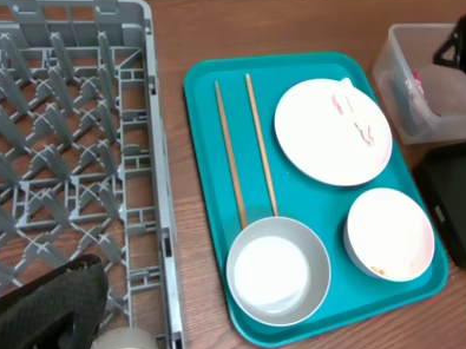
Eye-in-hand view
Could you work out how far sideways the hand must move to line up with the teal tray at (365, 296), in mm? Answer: Right 94 mm.
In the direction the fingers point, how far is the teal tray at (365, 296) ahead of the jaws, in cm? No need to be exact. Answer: 28 cm.
